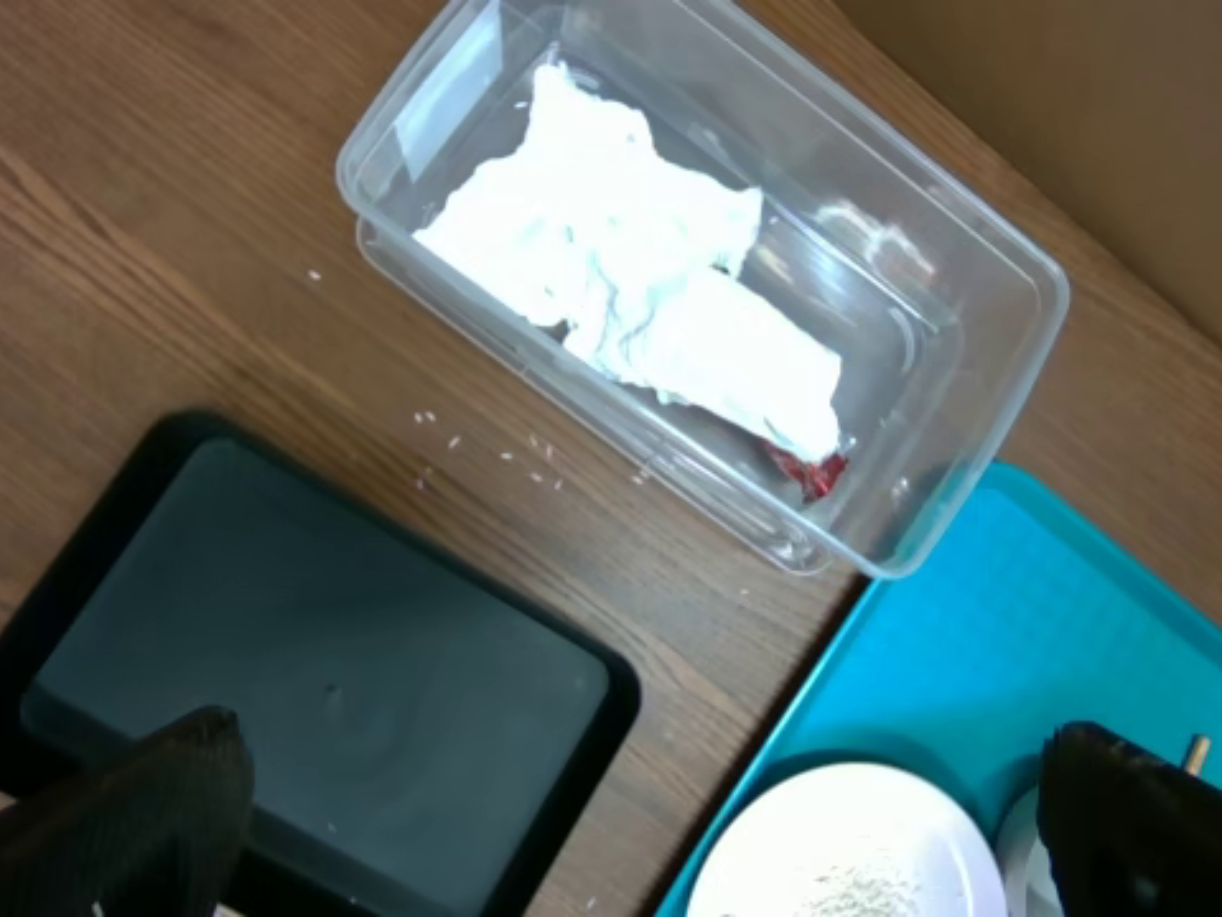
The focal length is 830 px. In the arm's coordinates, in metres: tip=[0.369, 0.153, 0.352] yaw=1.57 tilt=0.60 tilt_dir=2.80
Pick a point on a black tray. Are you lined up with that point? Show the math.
Black tray: pixel (235, 594)
Spot straight below the gripper: (500, 590)
Error right in the image ≈ -0.132 m
Error up in the image ≈ -0.003 m
Image right, in the arm's axes = (cos(yaw), sin(yaw)) = (cos(1.57), sin(1.57)) = (0.001, 1.000)
Image up, in the arm's axes = (-sin(yaw), cos(yaw)) = (-1.000, 0.001)
Move = error right · image right + error up · image up = -0.132 · (0.001, 1.000) + (-0.003) · (-1.000, 0.001) = (0.003, -0.132) m
Goal = tip + move = (0.369, 0.153) + (0.003, -0.132) = (0.372, 0.021) m
Distance to move = √(0.003² + (-0.132)²) = 0.132 m
Lined up (within 0.02 m)? 0.132 ≥ 0.02, so no
